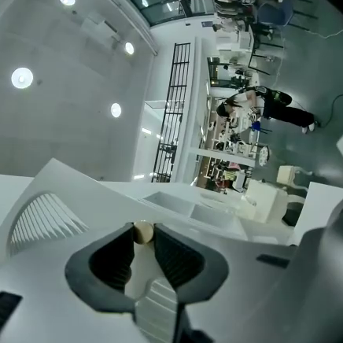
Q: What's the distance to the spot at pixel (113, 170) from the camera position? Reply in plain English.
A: The camera sees the spot at pixel (113, 170) at a depth of 551.6 cm.
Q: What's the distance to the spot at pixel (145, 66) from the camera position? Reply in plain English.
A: The camera sees the spot at pixel (145, 66) at a depth of 532.6 cm.
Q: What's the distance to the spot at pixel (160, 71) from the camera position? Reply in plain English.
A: The camera sees the spot at pixel (160, 71) at a depth of 537.3 cm.
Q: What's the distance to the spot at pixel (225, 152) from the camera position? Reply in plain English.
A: The camera sees the spot at pixel (225, 152) at a depth of 475.0 cm.
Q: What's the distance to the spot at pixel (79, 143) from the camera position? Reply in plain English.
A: The camera sees the spot at pixel (79, 143) at a depth of 367.4 cm.
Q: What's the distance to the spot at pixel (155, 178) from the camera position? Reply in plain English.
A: The camera sees the spot at pixel (155, 178) at a depth of 623.1 cm.
